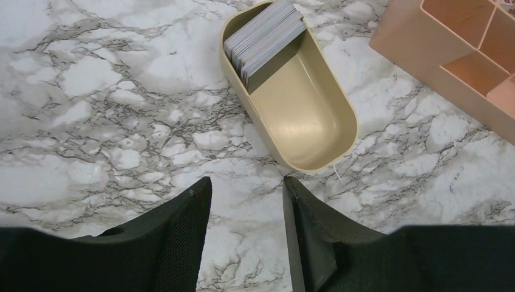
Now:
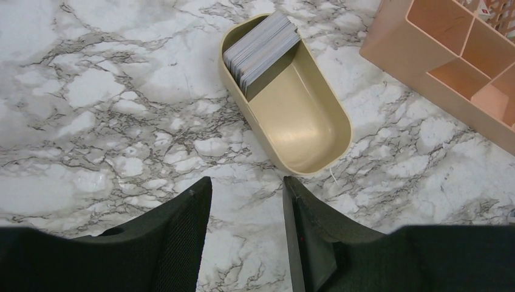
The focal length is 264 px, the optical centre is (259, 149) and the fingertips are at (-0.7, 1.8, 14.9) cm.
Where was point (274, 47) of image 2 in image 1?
[278, 36]
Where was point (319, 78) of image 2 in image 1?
[325, 70]
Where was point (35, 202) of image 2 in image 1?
[29, 193]
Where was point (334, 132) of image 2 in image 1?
[340, 128]
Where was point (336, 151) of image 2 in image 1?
[340, 147]
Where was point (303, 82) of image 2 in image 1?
[309, 74]
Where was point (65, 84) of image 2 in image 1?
[60, 72]
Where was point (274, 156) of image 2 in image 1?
[275, 151]
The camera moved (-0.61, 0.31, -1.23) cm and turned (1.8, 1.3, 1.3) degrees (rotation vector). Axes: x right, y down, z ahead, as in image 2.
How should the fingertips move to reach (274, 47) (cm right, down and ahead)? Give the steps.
Same point in image 1: (278, 36)
Lens distortion: small
Without the rotation = (278, 36) rotated by (-1.8, -1.3, -1.3) degrees = (269, 45)
Shift in x = 269 - 274 = -5 px, too small to triangulate
Depth ≈ 28.1 cm
Right of the camera = (x - centre x) · depth / focal length = (274 - 259) · 28.1 / 264 = 1.6 cm
Down from the camera = (y - centre y) · depth / focal length = (47 - 149) · 28.1 / 264 = -10.9 cm
Offset = (right, down, depth) - fingertips = (1.6, -10.9, 28.1) - (-0.7, 1.8, 14.9) = (2.3, -12.7, 13.2) cm
If I closed now, would that point be between the fingertips? no
